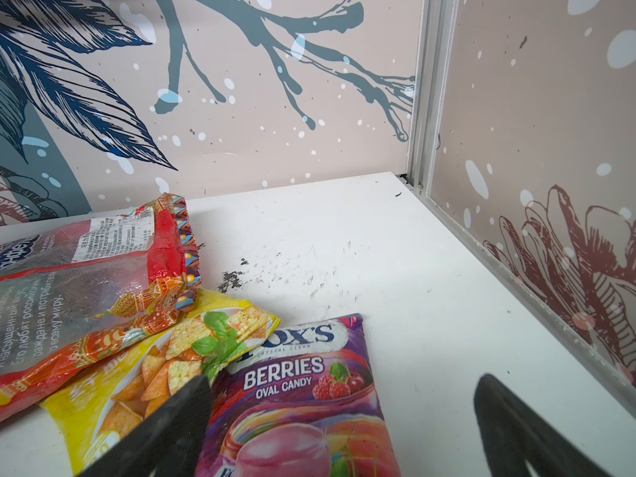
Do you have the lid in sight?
nope
Is a purple packet visible?
yep
